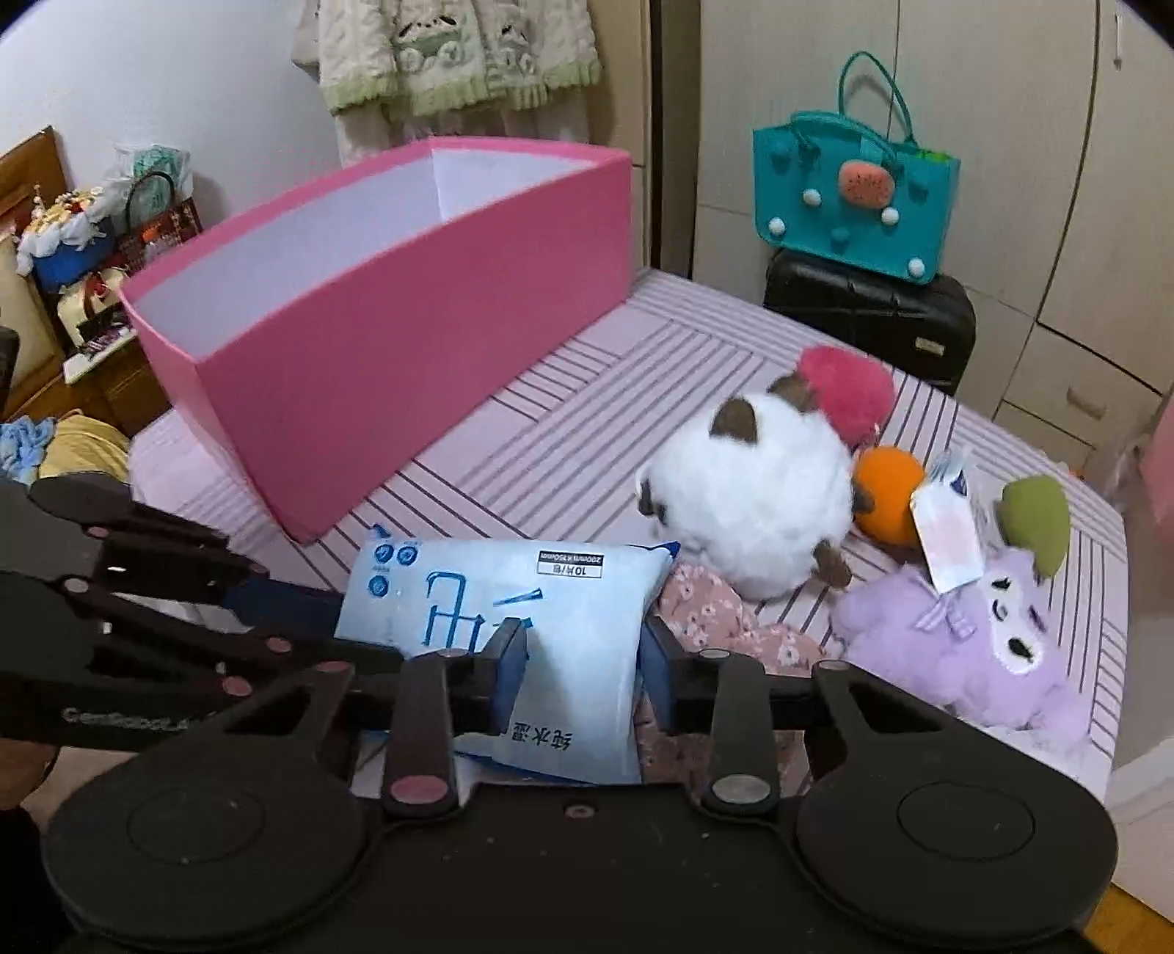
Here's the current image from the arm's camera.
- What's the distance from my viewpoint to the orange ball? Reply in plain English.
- It's about 20.3 centimetres away.
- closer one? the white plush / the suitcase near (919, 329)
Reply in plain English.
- It's the white plush.
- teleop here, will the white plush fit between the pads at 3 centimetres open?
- no
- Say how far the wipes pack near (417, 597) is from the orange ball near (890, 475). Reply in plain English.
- It comes to 19.0 centimetres.
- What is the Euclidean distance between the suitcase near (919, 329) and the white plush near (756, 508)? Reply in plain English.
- Best guess: 70.4 centimetres.
